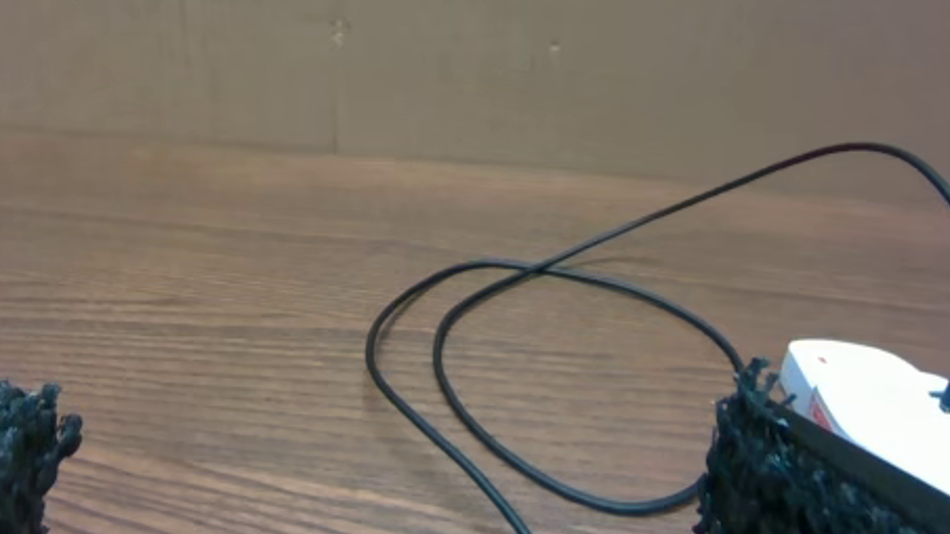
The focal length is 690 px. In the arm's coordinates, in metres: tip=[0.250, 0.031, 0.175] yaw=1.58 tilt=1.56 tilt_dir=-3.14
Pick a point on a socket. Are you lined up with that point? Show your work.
Socket: at (900, 408)
Spot straight below the gripper: below the picture
Error right in the picture: about 0.209 m
Error up in the picture: about 0.138 m
Picture right, in the arm's axes = (cos(yaw), sin(yaw)) = (cos(1.58), sin(1.58)) = (-0.009, 1.000)
Picture up, in the arm's axes = (-sin(yaw), cos(yaw)) = (-1.000, -0.009)
Move = error right * picture right + error up * picture up = 0.209 * (-0.009, 1.000) + 0.138 * (-1.000, -0.009) = (-0.140, 0.208) m
Target = tip + move = (0.250, 0.031) + (-0.140, 0.208) = (0.110, 0.239) m
Length of the move = sqrt((-0.140)^2 + 0.208^2) = 0.251 m
Lined up (within 0.02 m)? 0.251 >= 0.02, so no
